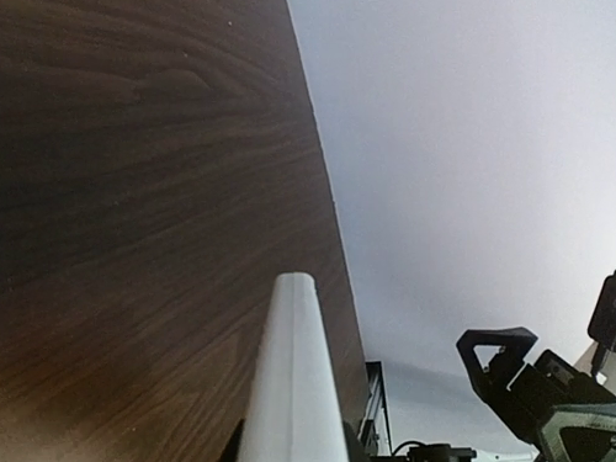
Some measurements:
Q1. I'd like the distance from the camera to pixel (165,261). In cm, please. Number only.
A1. 22.5

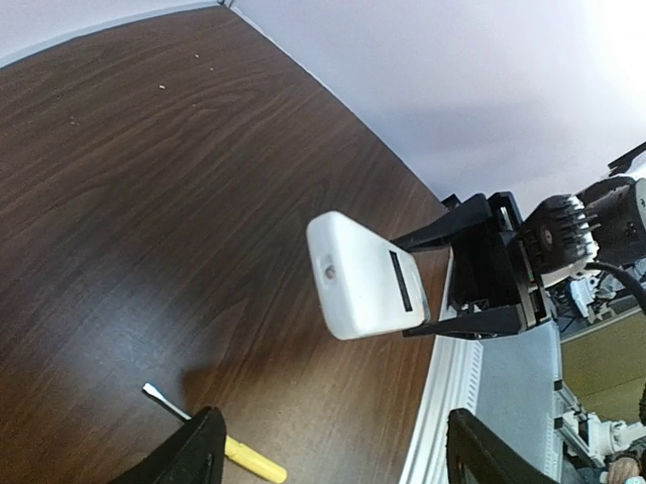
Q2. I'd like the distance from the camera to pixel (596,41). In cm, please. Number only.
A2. 41.8

